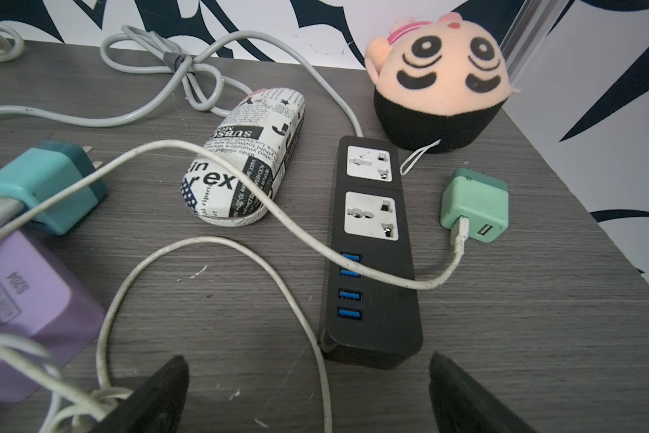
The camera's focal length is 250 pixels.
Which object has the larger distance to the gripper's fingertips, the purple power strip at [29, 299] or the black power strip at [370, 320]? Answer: The purple power strip.
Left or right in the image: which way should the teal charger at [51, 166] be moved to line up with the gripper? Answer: Right.
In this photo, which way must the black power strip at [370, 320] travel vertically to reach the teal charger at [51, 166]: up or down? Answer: Up.
